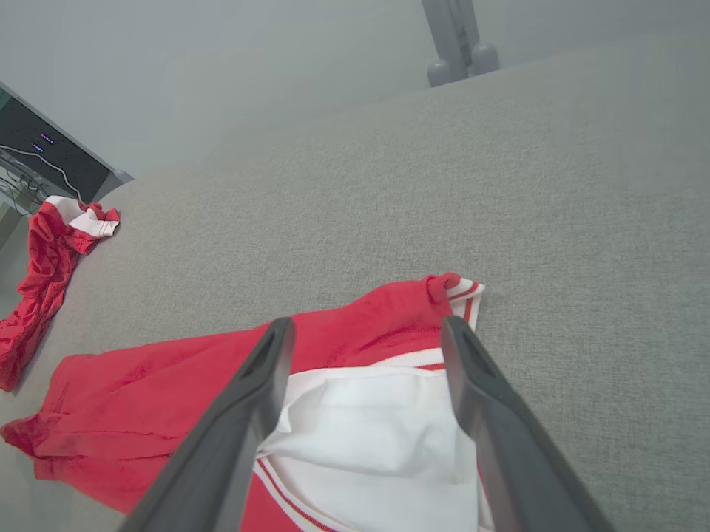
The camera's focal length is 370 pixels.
Q: Am I right that pixel (600, 438) is closer to the camera than pixel (556, 49), or not? True or false?
A: true
Q: Pixel (403, 507) — depth, in centimetres?
A: 17.6 cm
Q: Now find how far pixel (600, 438) is from pixel (556, 49). Give it in centimetres.
A: 61.5 cm
Q: Camera distance of pixel (100, 252), in centimetres?
A: 51.2 cm
Q: What's the camera depth reading for pixel (268, 128), in centimetres?
A: 82.2 cm
Q: Quick one: pixel (72, 163) or pixel (577, 498), which is farther out from the camera?
A: pixel (72, 163)
